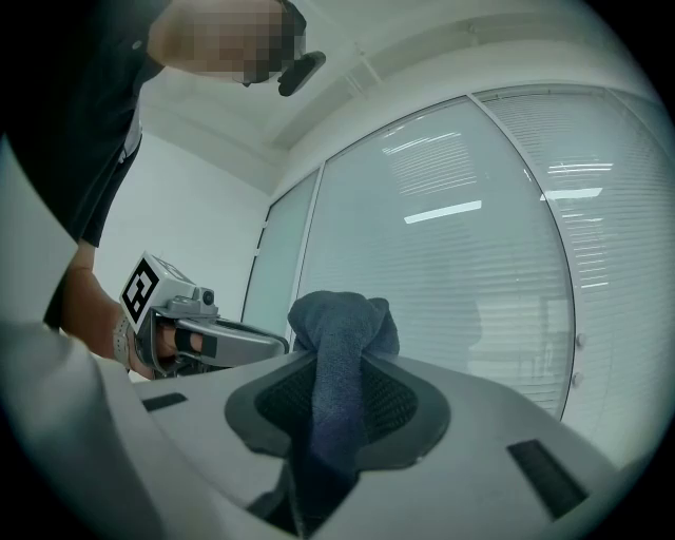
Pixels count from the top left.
Q1. how far is it the spot at pixel x=457, y=193 to the dark blue cloth located at x=341, y=315
(in millimeters) Answer in a sentence.
A1. The distance of the spot at pixel x=457, y=193 from the dark blue cloth located at x=341, y=315 is about 597mm.

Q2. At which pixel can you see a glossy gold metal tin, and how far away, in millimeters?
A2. I can't spot any glossy gold metal tin.

